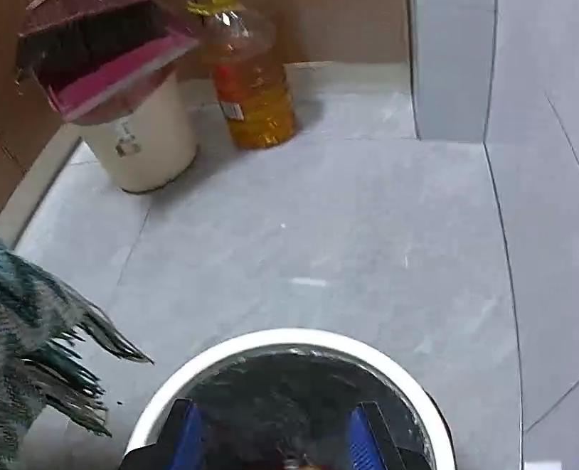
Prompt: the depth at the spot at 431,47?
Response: 0.716 m.

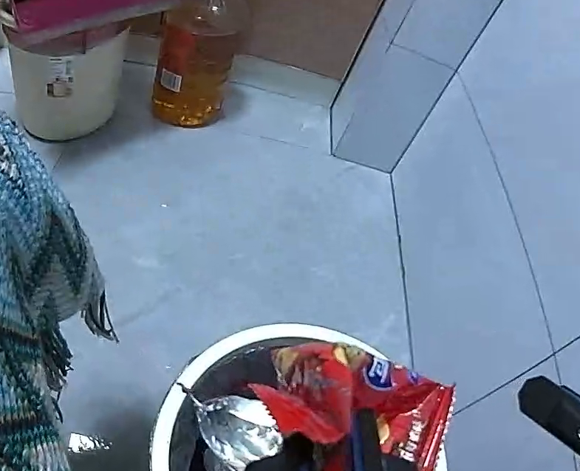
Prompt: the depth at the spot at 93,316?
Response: 0.330 m.

